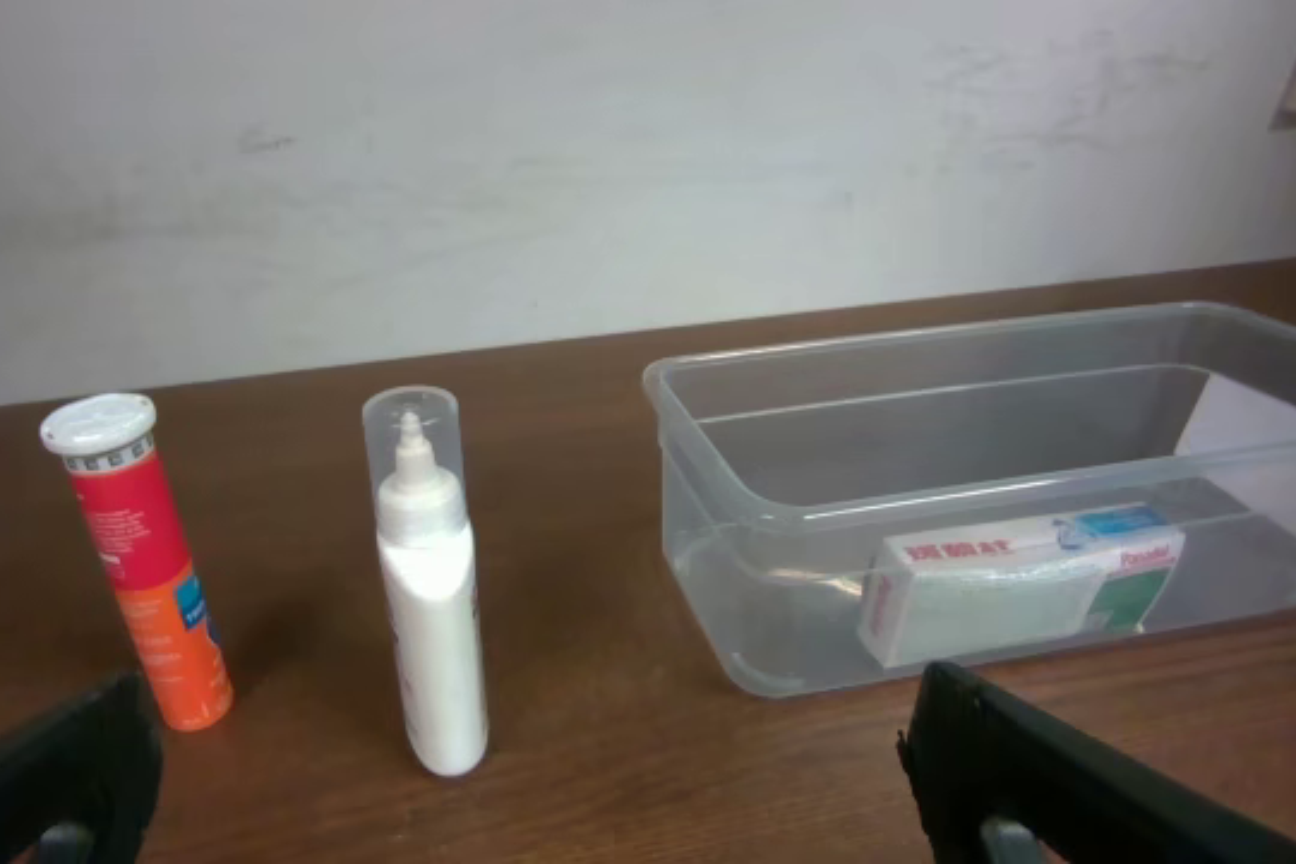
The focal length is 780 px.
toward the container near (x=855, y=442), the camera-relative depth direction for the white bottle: farther
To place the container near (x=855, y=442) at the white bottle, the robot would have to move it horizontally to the left in the image.
